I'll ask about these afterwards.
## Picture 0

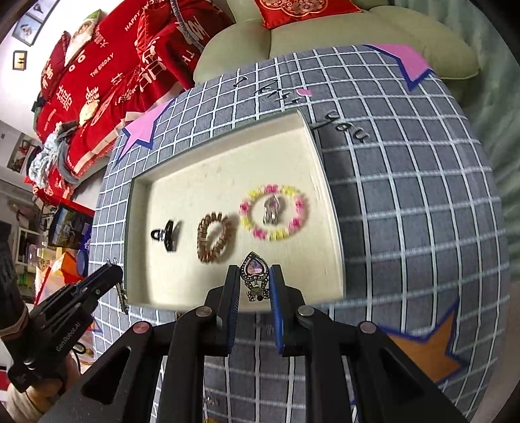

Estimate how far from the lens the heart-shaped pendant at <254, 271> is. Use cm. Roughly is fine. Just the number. 13
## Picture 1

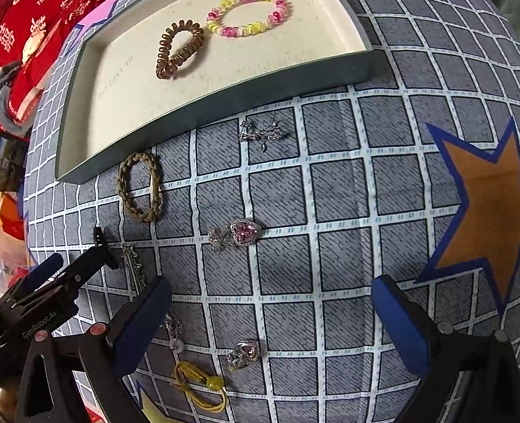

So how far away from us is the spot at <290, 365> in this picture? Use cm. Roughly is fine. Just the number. 14
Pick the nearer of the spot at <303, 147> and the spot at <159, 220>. spot at <303, 147>
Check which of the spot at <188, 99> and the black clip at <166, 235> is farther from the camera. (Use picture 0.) spot at <188, 99>
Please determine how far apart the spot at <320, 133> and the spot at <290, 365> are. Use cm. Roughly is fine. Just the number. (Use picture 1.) 16
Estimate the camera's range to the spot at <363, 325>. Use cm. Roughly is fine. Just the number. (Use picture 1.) 13
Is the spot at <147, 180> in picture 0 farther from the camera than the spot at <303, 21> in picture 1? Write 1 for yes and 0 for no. 1
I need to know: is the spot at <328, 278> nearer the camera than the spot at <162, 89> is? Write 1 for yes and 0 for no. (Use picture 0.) 1
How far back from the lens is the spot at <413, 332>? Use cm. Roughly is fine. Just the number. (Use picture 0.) 14
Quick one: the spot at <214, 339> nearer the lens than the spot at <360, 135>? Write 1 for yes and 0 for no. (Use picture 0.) 1
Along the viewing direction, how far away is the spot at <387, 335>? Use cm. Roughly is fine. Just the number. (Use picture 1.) 13
